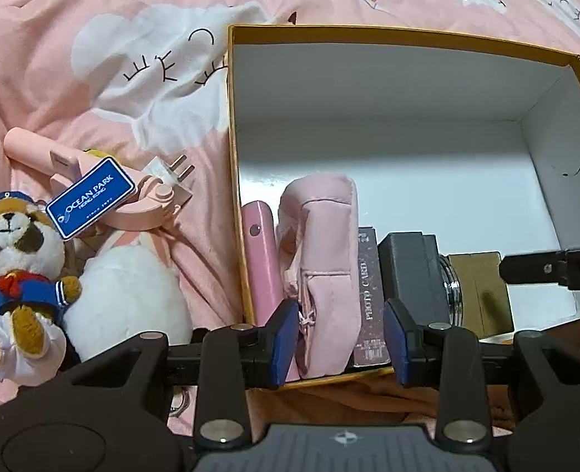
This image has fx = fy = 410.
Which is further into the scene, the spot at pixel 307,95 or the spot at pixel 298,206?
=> spot at pixel 307,95
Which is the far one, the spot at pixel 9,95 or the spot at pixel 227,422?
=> spot at pixel 9,95
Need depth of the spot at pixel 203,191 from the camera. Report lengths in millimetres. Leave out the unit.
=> 313
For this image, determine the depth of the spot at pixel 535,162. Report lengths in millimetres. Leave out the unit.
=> 356
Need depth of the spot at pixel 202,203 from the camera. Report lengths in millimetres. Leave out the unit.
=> 310
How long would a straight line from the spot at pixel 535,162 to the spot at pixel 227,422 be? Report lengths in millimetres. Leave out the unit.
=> 399
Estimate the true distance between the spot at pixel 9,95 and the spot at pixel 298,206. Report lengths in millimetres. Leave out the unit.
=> 273
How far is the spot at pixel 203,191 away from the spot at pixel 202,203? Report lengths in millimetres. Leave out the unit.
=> 10
